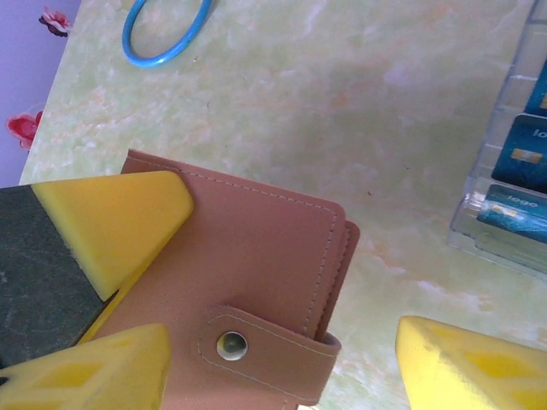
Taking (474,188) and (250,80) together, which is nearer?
(474,188)

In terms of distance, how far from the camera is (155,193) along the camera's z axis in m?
0.098

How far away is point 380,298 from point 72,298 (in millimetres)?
185

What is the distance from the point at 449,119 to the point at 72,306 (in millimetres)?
230

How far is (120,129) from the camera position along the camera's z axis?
37.9 centimetres

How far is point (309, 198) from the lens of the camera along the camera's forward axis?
10.7 centimetres

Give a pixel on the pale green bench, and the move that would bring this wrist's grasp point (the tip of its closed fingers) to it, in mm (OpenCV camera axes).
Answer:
(342, 102), offset (50, -116, 164)

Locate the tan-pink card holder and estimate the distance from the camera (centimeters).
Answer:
(256, 256), 10.6 centimeters

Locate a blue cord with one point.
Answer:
(167, 38)

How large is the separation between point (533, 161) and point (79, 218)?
7.25 inches

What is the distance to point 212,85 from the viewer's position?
1.066 feet

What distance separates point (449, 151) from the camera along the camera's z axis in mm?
215

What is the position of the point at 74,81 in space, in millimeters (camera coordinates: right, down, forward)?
(-273, -169, 447)

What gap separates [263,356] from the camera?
10.3cm

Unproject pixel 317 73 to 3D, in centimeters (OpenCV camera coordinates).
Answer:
(3.4, -10.8, 27.2)

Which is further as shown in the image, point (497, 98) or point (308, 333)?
point (497, 98)

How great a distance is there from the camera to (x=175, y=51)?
35.2cm

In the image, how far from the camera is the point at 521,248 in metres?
0.187

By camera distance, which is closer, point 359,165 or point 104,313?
point 104,313

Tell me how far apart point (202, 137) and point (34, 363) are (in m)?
0.268
